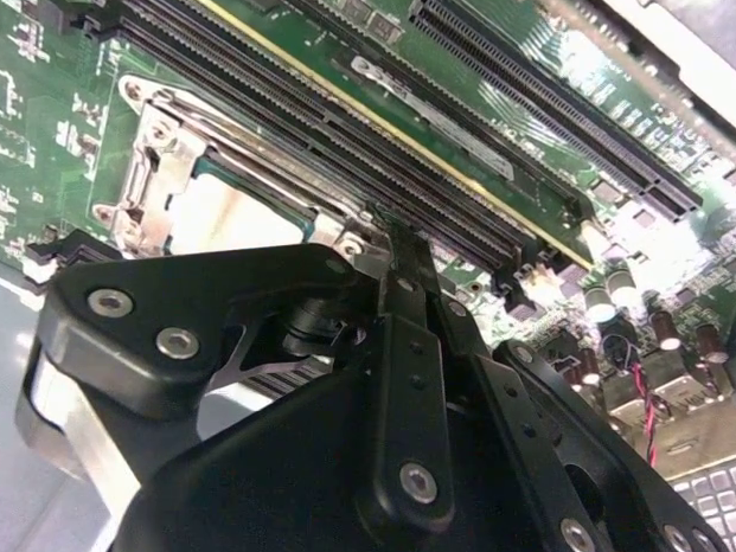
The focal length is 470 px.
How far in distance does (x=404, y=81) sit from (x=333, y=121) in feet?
0.085

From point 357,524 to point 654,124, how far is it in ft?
0.395

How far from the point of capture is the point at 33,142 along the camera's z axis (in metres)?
0.163

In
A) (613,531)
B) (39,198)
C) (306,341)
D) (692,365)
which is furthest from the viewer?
(39,198)

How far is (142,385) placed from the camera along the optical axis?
0.066 m

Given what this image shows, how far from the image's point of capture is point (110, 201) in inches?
6.86

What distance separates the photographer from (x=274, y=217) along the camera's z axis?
6.09 inches

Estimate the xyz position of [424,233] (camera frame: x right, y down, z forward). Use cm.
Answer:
(1.9, -1.4, 15.4)

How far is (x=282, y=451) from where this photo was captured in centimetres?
6.6

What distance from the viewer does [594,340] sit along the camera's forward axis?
0.563ft

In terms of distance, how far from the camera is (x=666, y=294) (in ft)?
0.503

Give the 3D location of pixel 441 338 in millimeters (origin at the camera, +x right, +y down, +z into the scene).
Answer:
(18, 15, 113)

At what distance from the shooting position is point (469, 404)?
0.309 feet

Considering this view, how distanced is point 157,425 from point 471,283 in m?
0.120

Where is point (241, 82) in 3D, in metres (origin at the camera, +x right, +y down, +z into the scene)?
(-0.037, -0.056, 0.135)

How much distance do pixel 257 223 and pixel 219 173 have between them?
0.020 meters

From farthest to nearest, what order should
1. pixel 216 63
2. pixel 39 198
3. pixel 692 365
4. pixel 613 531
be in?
pixel 39 198, pixel 692 365, pixel 216 63, pixel 613 531

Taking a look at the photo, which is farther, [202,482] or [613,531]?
[613,531]

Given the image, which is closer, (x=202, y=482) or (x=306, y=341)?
(x=202, y=482)

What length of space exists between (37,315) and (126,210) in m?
0.082

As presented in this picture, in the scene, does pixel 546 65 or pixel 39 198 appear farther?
pixel 39 198

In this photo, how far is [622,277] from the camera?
0.149 m
